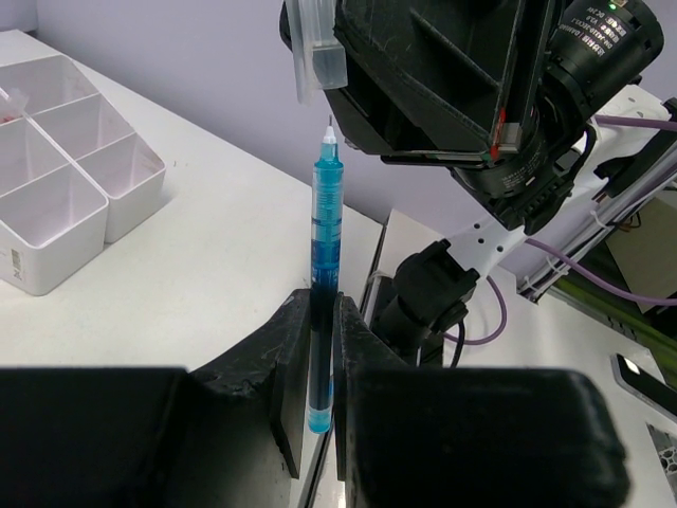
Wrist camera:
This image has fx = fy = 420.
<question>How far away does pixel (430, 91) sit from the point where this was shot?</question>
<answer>Roughly 132 millimeters.</answer>
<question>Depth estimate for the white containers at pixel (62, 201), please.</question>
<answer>Roughly 425 millimeters.</answer>
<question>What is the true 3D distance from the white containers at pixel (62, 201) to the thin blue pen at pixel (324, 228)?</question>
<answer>Roughly 411 millimeters.</answer>
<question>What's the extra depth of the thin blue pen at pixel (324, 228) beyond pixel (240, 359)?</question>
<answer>Roughly 42 millimeters.</answer>
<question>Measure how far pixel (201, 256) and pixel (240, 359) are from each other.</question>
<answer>Roughly 457 millimeters.</answer>
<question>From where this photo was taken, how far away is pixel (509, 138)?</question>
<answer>Roughly 163 millimeters.</answer>
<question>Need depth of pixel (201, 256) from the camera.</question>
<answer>Roughly 516 millimeters.</answer>
